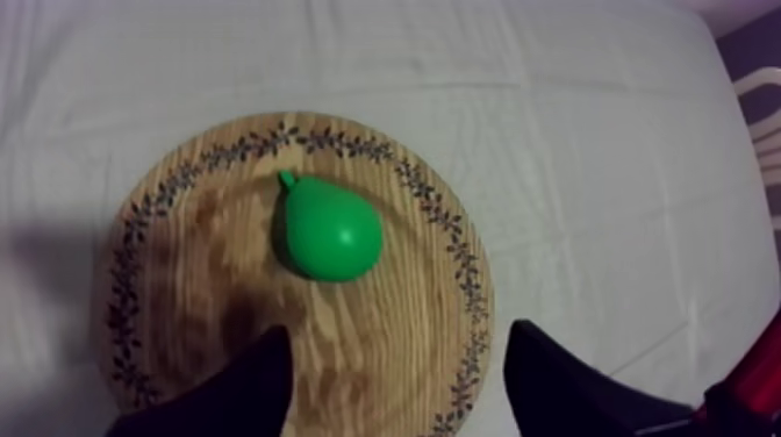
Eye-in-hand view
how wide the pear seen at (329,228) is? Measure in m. About 0.085 meters.
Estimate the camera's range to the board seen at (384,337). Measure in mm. It's roughly 354 millimeters from the lens.
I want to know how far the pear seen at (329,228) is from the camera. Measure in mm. 313 millimeters.
